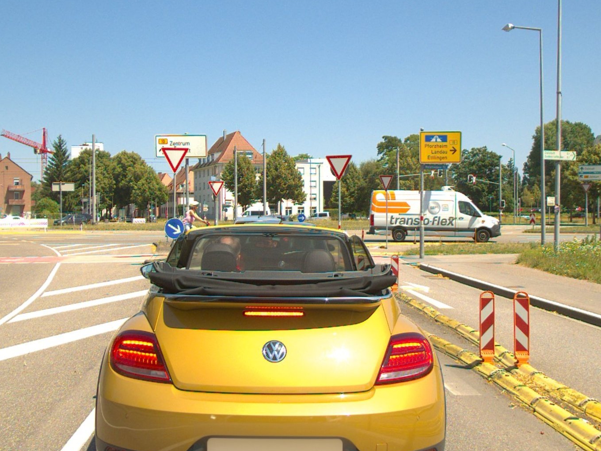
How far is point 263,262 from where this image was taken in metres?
4.65

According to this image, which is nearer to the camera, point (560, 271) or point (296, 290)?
point (296, 290)

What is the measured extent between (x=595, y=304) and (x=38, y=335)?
8704mm

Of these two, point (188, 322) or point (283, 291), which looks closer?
point (188, 322)

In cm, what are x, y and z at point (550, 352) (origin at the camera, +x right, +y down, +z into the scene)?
(289, 140, 840)

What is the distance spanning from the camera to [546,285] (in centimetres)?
1481

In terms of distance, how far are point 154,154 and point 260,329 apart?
2194 cm

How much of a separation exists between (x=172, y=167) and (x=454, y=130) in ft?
34.8

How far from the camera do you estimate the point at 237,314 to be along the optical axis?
3458 mm

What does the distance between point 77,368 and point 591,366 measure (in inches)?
210

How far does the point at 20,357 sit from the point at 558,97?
1782 cm

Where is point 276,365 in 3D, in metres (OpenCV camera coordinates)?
(-0.11, 0.61, 3.28)

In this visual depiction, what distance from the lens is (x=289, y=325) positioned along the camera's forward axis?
341 cm

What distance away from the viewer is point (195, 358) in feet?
10.7

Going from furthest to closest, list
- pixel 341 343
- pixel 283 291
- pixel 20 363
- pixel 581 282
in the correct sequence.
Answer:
pixel 581 282
pixel 20 363
pixel 283 291
pixel 341 343

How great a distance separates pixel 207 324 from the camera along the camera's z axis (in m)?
3.39

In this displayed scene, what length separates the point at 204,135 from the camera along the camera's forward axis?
25.4 metres

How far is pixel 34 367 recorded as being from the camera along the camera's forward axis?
7.19m

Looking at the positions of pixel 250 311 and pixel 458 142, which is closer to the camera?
pixel 250 311

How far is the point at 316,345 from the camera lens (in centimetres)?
330

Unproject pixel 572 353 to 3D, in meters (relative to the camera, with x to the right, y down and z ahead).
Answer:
(3.13, 1.40, 8.35)

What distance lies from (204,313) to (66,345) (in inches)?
213

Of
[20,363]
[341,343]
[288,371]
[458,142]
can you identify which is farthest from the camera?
[458,142]
